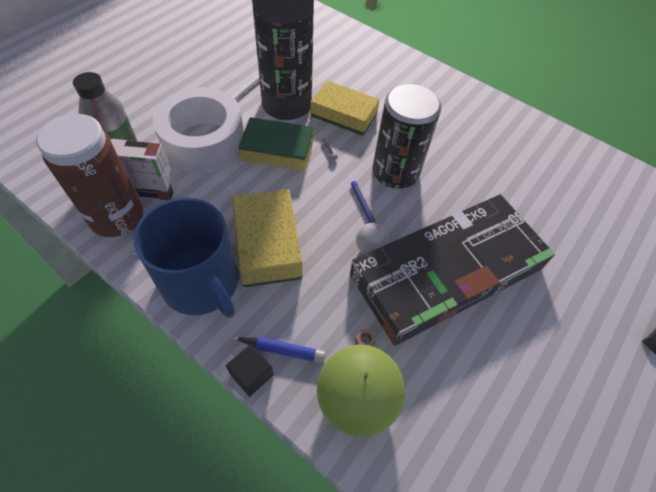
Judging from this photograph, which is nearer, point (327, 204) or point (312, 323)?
point (312, 323)

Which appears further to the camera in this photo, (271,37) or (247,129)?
(247,129)

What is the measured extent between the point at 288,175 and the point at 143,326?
2.404ft

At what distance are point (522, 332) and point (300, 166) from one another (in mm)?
341

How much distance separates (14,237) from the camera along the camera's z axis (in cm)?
126.6

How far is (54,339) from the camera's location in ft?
3.667

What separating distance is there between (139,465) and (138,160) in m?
0.752

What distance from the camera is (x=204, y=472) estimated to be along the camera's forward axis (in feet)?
3.205

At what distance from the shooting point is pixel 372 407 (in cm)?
39.0

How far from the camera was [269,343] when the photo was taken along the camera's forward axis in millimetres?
475

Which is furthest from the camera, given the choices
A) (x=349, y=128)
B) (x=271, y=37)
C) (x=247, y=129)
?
(x=349, y=128)

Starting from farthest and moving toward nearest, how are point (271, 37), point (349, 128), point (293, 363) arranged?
point (349, 128) → point (271, 37) → point (293, 363)

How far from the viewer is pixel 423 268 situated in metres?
0.505

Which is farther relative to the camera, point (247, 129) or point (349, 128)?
point (349, 128)

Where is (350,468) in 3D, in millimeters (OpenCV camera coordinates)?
(21, 208, 428)

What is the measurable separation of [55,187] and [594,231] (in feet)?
2.288

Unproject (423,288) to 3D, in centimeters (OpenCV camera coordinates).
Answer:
(10.3, 4.5, 49.2)

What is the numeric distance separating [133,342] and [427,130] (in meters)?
0.919

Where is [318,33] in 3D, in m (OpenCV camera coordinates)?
(-0.016, -0.369, 0.791)

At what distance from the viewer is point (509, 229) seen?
0.539 m

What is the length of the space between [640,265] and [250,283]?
1.562 ft

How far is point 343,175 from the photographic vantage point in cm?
62.1

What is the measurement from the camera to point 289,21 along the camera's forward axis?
0.545 metres
